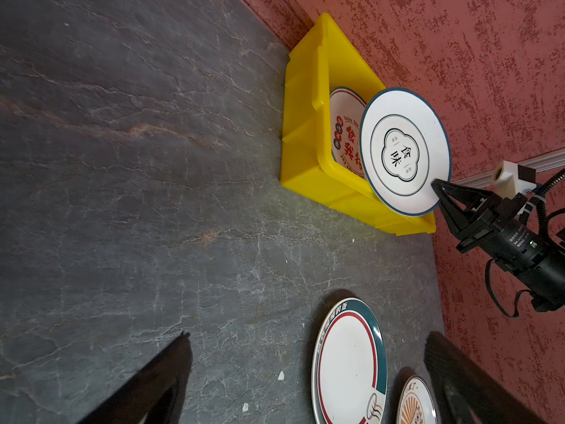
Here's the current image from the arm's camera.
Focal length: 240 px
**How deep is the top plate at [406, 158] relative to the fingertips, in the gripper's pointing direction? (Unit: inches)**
Approx. 11.8 in.

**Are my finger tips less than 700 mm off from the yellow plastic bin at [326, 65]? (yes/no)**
Yes.

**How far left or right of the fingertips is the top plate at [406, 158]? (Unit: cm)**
That's 15.1 cm right.

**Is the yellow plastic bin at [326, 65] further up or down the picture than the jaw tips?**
In the picture, the yellow plastic bin at [326, 65] appears further up.

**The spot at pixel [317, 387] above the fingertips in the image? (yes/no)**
No.

